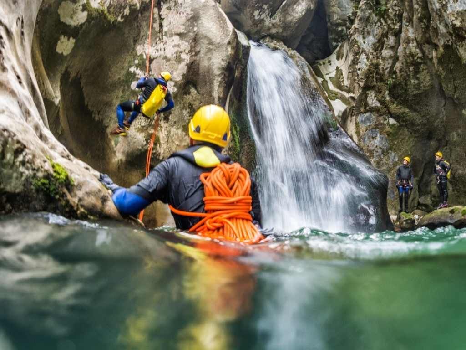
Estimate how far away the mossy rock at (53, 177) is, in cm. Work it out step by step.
Edges: (35, 178), (61, 195)
Physical span ~ 20.4 cm
Apparent span = sqrt((61 - 35)**2 + (195 - 178)**2) = 31 px
Focal length ~ 390 px
Depth = focal length * physical span / apparent span = 390 * 20.4 / 31 = 256.6 cm
